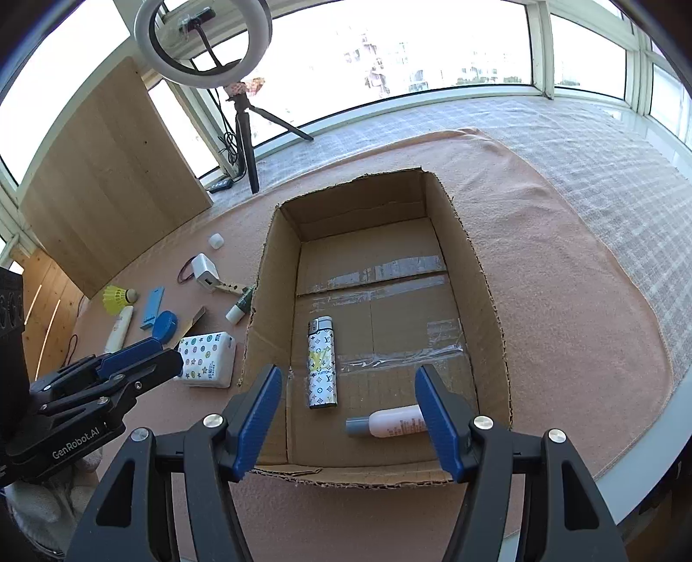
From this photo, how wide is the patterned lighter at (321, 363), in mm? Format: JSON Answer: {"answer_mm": 23}
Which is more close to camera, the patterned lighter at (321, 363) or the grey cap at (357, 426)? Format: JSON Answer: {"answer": "grey cap"}
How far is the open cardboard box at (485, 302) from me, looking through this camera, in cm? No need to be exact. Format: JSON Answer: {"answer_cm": 16}
